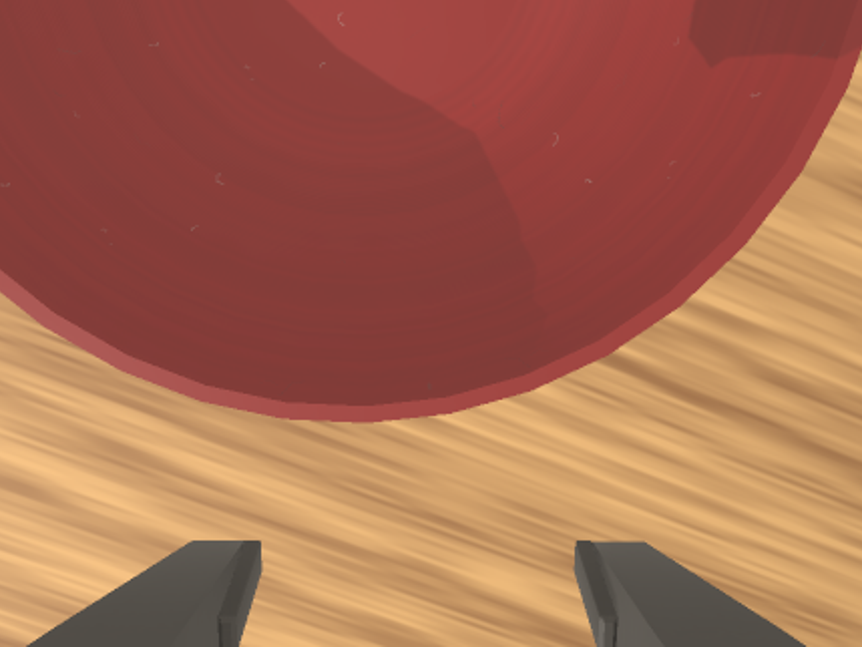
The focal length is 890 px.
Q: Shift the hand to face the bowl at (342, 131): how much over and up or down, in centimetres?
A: You'd go 1.5 cm to the left and 4.2 cm up.
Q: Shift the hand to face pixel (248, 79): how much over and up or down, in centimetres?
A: You'd go 3.4 cm to the left and 5.2 cm up.
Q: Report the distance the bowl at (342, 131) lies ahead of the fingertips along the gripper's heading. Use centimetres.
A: About 8.9 cm, forward only.
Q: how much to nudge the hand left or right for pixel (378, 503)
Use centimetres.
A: Something like 1.0 cm to the left.
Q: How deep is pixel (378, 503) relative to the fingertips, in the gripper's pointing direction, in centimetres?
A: 9.6 cm in the pointing direction.
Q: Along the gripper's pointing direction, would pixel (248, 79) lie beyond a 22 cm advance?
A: no
